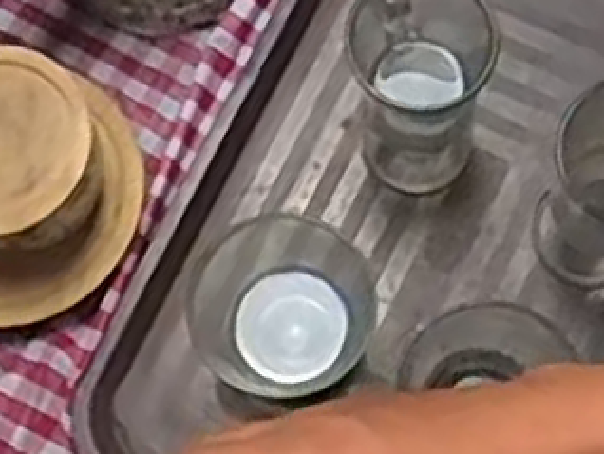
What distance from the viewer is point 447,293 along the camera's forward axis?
729 millimetres

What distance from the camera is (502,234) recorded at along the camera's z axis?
74.8cm

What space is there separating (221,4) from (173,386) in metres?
0.232

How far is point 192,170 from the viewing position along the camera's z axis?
29.82 inches

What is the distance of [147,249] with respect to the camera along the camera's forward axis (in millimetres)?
742

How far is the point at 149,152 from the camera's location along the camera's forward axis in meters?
0.771

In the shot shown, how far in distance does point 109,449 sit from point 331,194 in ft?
0.647

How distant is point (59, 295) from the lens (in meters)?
0.724

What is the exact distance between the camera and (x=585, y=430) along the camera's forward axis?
1.404 ft

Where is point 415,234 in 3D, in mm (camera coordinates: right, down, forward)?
(68, 5, 758)

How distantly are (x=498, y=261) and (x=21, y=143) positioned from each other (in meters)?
0.279

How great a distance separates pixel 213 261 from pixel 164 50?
7.01 inches

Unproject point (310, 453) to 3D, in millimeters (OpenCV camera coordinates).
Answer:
(3, 78, 435)

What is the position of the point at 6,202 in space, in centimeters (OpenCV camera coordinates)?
(-14.9, -1.2, 65.5)

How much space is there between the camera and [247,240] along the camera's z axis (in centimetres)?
67.8

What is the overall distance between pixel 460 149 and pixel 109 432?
0.267m

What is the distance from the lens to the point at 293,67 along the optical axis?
0.780 meters

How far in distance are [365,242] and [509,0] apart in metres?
0.175
